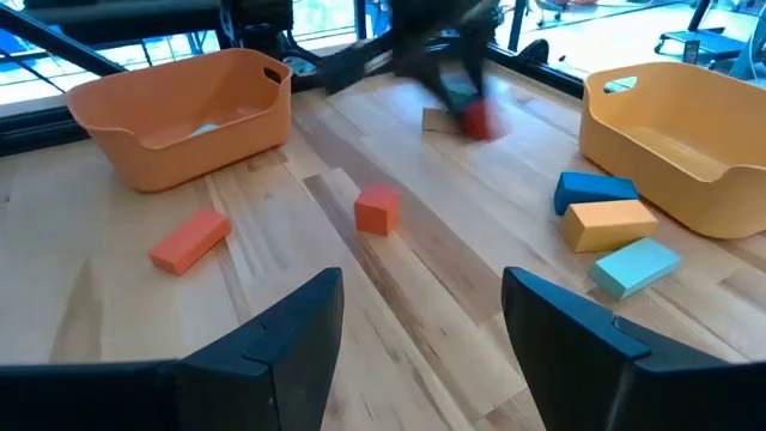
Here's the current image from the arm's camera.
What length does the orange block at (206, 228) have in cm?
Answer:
6.3
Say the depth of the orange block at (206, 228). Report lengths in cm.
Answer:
32.4
